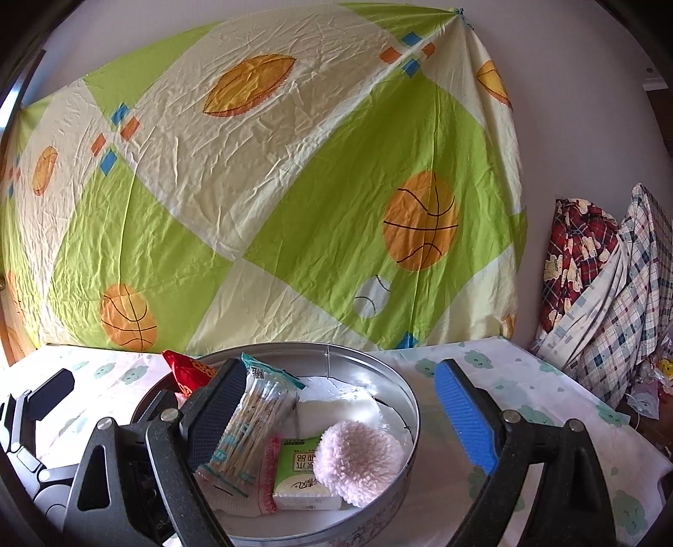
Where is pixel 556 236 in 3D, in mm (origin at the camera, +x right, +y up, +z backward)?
(486, 119, -417)

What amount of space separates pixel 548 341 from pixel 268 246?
0.598 m

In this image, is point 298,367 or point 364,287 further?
point 364,287

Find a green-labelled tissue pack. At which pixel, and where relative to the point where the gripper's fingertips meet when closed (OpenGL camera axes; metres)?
(305,478), offset (-0.026, -0.104, -0.025)

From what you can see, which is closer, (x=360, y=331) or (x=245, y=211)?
(x=245, y=211)

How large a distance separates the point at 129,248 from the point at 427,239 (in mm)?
502

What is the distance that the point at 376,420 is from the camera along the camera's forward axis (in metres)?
0.224

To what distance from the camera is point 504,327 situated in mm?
423

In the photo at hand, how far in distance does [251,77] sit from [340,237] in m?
0.314

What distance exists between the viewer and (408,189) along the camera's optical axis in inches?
14.93

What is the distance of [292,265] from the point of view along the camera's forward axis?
39.9 centimetres

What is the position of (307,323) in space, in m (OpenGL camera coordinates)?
(-0.053, -0.056, -0.424)

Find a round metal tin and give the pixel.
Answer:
[410, 414]

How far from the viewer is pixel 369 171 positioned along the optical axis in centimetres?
37.3

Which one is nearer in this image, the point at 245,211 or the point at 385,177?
the point at 245,211

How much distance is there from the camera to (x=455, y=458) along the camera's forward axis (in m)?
0.193

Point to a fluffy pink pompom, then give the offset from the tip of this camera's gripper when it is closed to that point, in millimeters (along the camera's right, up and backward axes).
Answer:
[358,467], offset (11, -83, -15)

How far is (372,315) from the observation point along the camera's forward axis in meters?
0.423

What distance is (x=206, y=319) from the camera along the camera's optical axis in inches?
15.69

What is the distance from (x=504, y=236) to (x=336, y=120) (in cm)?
33.5
